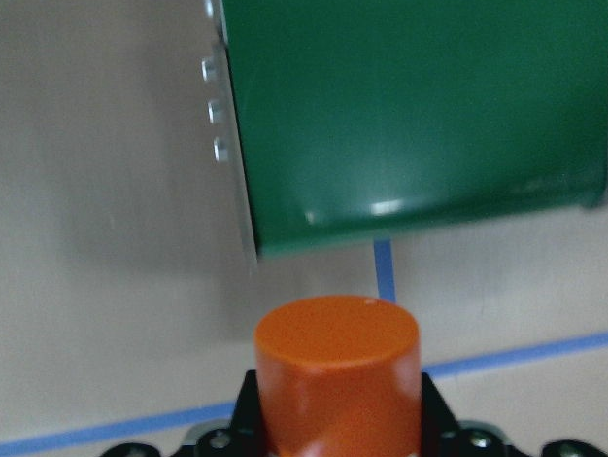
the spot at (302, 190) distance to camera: 17.3 centimeters
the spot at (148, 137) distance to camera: 23.3 centimeters
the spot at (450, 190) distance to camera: 18.1 centimeters
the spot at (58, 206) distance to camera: 23.4 centimeters
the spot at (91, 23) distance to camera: 22.0 centimeters
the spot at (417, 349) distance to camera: 13.5 centimeters
